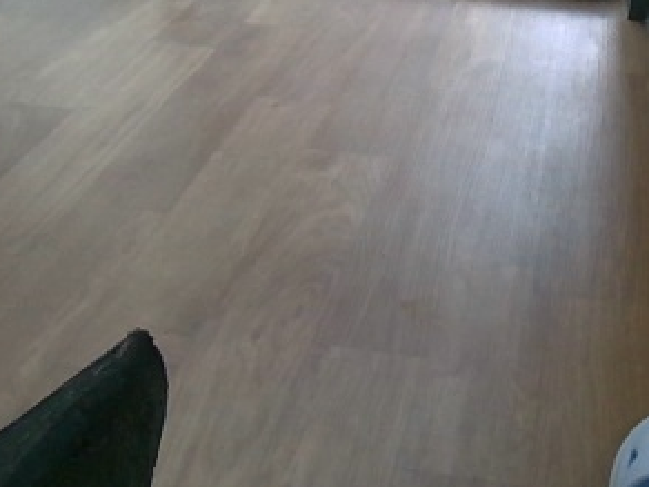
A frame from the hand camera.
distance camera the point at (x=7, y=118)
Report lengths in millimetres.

1216

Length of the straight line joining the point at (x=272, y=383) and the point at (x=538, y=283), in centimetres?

28.1

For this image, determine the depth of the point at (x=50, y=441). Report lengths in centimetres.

8.4

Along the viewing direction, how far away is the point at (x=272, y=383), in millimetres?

798

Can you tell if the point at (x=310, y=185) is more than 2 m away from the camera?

no

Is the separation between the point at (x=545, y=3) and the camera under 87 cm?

no

